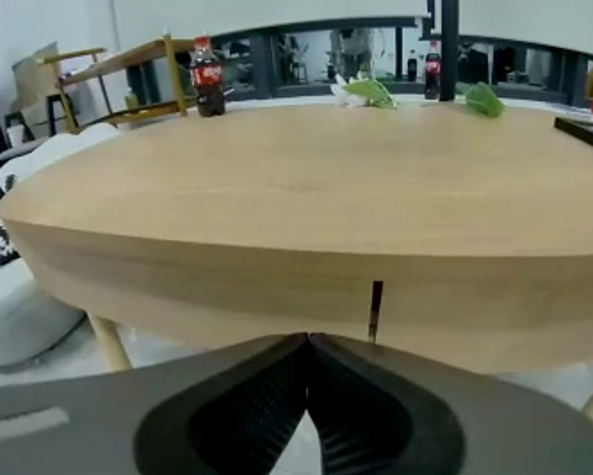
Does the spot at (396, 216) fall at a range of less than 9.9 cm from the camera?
No

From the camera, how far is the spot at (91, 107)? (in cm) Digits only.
125.9

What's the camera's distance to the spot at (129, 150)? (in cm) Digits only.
32.6

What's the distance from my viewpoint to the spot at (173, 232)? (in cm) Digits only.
13.5

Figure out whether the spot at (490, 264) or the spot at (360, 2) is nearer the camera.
spot at (490, 264)

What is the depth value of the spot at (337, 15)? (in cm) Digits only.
94.8

